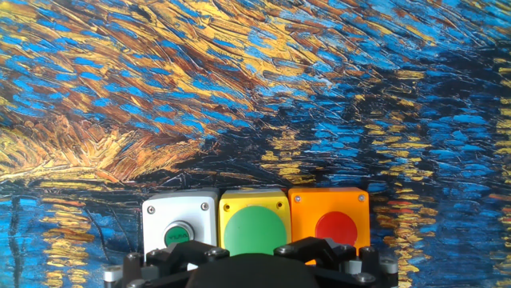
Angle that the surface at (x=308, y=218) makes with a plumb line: 87°
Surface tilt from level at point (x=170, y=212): 1°
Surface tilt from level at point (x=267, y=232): 5°
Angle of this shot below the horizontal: 89°
